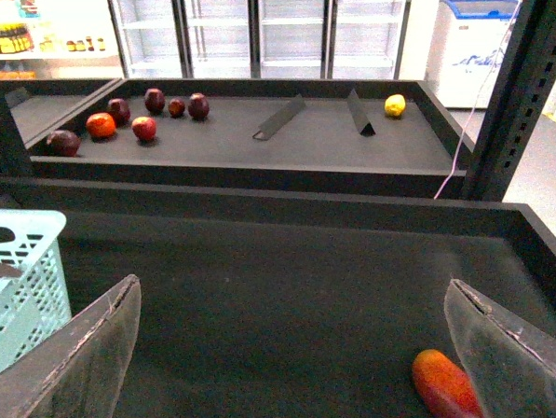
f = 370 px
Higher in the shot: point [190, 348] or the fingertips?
the fingertips
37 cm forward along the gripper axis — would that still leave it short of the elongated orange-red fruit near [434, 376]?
no
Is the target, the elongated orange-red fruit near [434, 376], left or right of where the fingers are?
right
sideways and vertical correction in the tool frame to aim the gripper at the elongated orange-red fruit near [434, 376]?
20.0 cm to the right and 32.9 cm down
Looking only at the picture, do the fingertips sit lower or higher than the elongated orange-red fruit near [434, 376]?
higher
